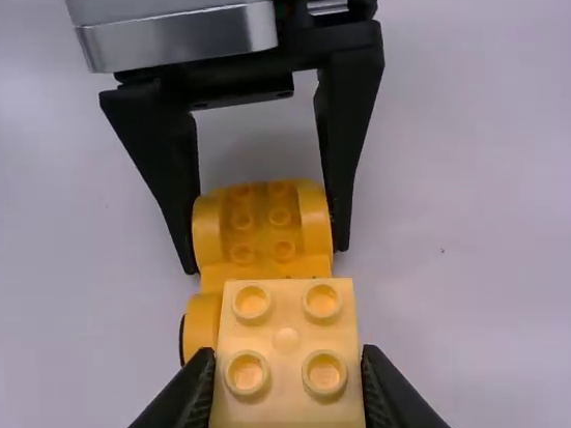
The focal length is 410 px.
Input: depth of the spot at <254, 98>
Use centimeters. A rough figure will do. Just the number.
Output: 18
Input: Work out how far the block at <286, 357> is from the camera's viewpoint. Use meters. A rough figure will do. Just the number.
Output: 0.09
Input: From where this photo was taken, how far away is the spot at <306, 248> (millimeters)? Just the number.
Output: 163
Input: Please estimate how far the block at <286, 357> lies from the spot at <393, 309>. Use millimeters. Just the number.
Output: 98
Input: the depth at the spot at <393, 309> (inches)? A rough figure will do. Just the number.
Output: 7
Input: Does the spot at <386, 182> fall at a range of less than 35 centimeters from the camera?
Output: yes
